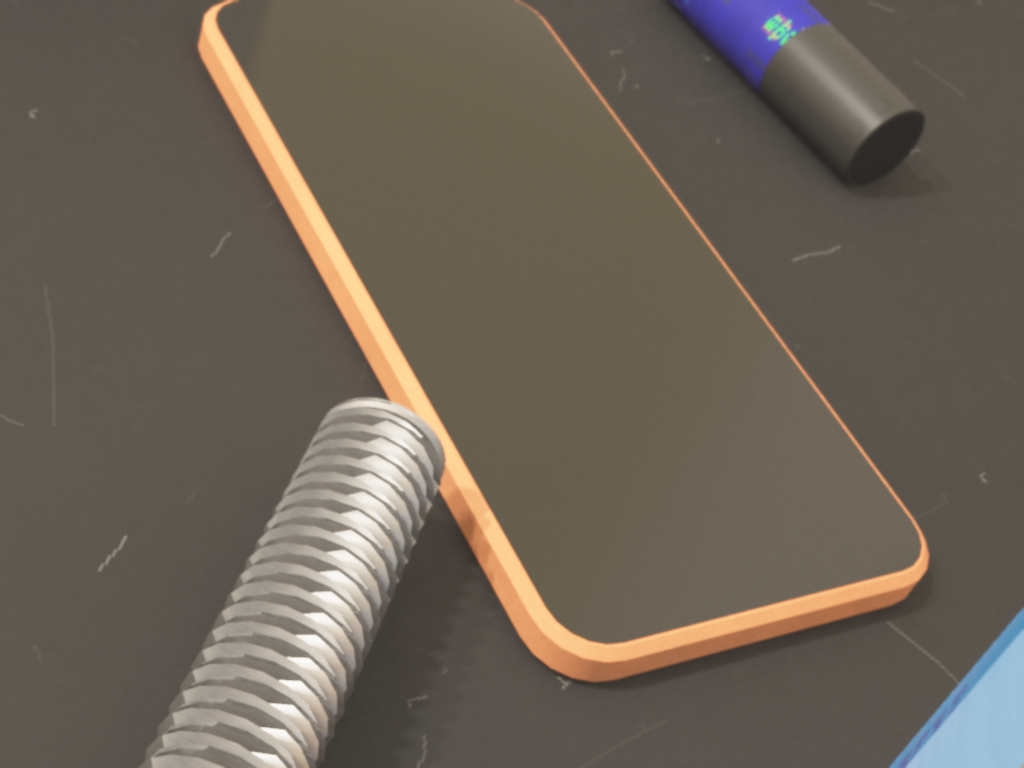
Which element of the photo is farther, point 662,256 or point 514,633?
point 662,256

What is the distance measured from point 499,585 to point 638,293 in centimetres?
7.3

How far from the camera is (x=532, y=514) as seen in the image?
26.1cm

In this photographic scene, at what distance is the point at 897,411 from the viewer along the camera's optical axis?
0.319 m

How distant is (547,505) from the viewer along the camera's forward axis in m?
0.263

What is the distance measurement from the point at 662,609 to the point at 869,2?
227mm

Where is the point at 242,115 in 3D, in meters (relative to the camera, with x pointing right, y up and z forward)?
(-0.049, 0.049, 0.314)

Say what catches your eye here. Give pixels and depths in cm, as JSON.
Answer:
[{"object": "phone", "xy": [559, 334], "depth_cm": 29.2}]

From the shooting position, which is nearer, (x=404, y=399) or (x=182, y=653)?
(x=182, y=653)

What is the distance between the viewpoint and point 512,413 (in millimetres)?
275

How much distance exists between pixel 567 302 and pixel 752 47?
0.103 metres

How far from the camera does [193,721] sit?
7.96 inches

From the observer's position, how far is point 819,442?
0.293m

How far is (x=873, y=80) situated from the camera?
0.359 m

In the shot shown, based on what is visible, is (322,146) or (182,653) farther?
(322,146)

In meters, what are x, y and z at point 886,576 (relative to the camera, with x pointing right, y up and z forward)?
(0.060, -0.031, 0.275)

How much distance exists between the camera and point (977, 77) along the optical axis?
41.9 cm
